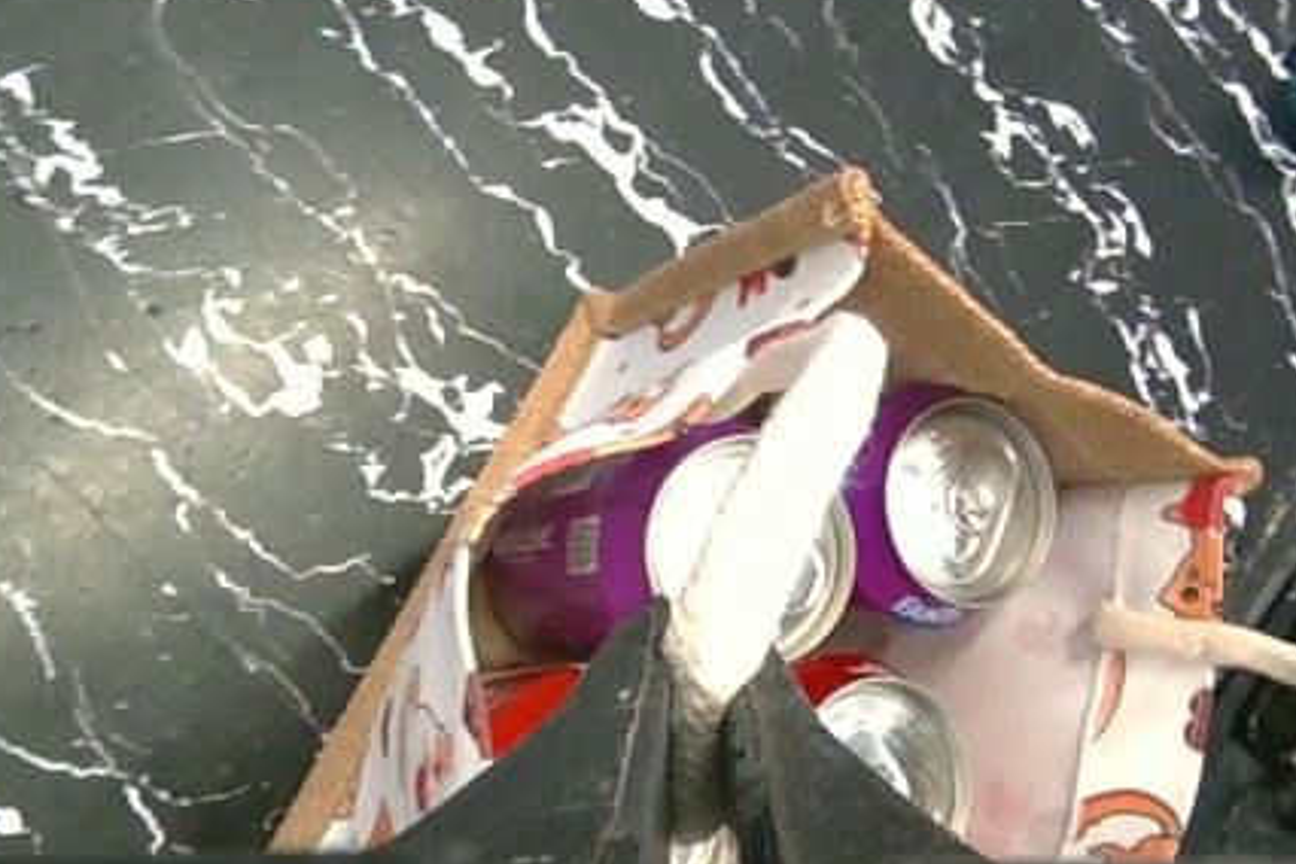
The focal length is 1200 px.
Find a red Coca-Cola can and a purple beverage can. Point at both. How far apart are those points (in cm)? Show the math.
Red Coca-Cola can: at (880, 716), depth ≈ 29.0 cm
Purple beverage can: at (950, 488), depth ≈ 30.1 cm
Difference across the image ≈ 5.9 cm
Depth difference = 30.1 - 29.0 = 1.1 cm
Distance = sqrt(difference across the image^2 + depth difference^2) = sqrt(5.9^2 + 1.1^2) = 6.0 cm
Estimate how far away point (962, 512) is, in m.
0.302
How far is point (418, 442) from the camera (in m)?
0.355
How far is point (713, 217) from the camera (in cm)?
41.0
